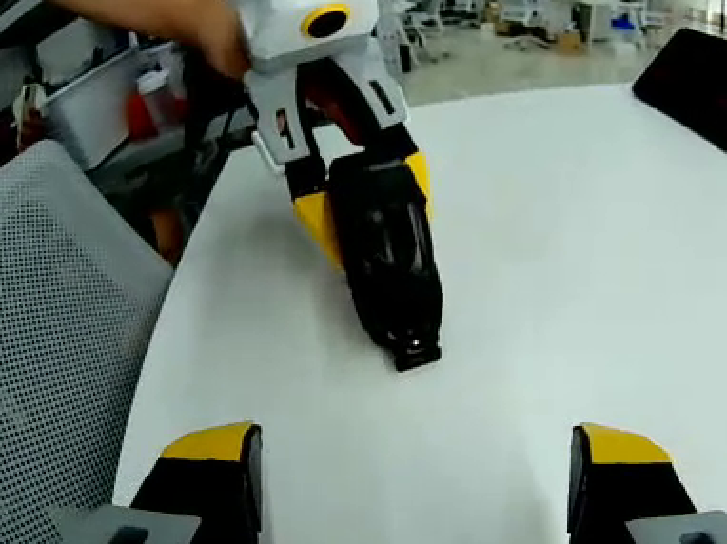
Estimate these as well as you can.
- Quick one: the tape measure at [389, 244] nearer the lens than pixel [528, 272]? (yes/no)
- Yes.
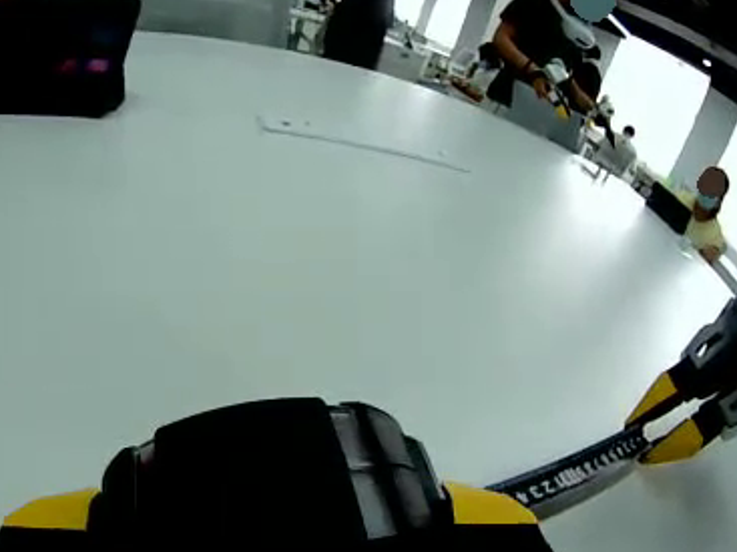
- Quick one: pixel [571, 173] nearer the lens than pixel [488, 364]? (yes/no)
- No.
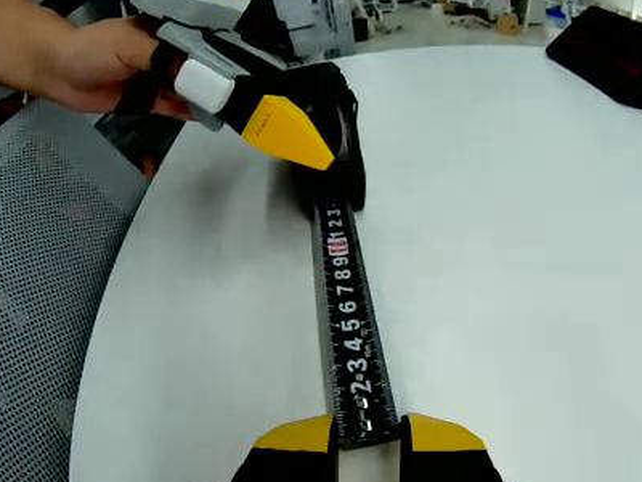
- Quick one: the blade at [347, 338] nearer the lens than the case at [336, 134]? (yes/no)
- Yes.
